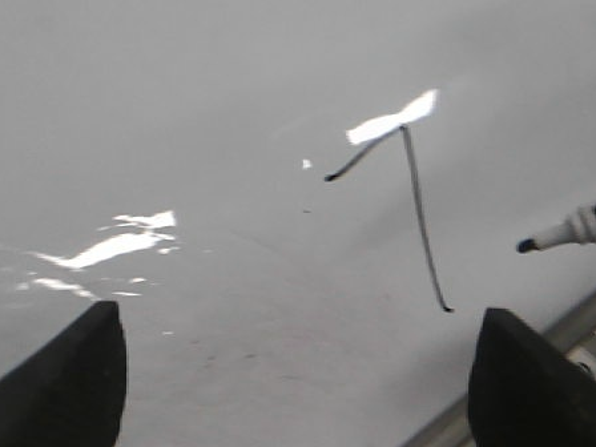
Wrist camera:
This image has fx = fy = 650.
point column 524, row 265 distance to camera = 365 mm
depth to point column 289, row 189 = 297 mm
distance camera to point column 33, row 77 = 247 mm
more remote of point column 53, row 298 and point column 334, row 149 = Point column 334, row 149
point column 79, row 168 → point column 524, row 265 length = 241 mm
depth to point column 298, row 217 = 298 mm
